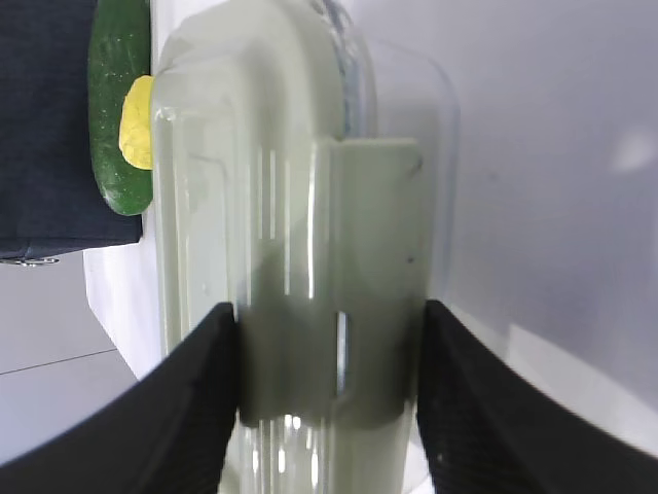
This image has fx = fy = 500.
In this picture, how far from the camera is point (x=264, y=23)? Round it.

10 cm

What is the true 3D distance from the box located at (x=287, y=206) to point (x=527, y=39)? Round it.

7 cm

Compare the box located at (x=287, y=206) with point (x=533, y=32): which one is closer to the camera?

the box located at (x=287, y=206)

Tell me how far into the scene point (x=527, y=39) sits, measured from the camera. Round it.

11 cm

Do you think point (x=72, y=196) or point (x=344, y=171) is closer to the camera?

point (x=344, y=171)

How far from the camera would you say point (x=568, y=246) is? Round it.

11 cm

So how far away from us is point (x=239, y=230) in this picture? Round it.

10 cm

